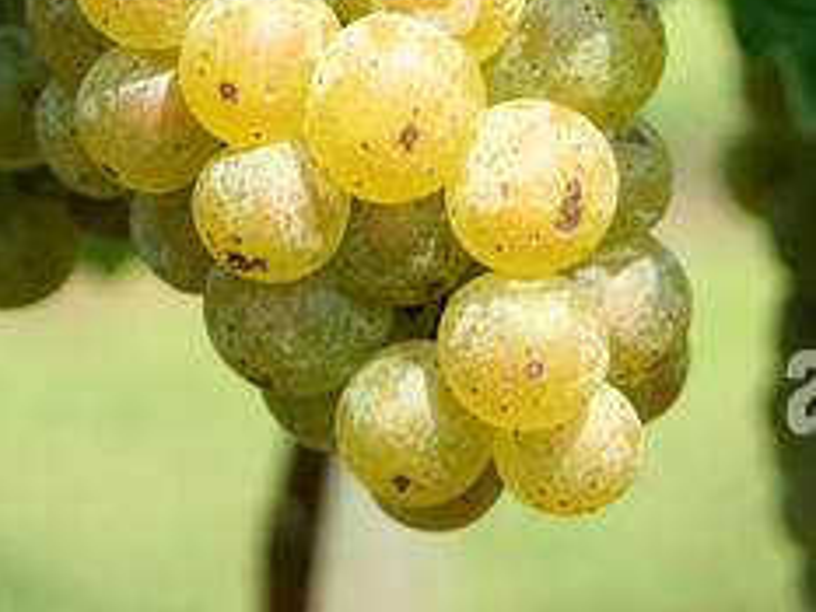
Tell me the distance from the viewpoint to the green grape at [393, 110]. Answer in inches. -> 10.5
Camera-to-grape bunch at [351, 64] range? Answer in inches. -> 10.5
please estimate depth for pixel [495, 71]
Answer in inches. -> 11.0
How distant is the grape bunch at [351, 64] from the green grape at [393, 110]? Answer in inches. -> 0.2
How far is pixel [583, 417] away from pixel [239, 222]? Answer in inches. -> 1.3
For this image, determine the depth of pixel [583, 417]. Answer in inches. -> 10.8
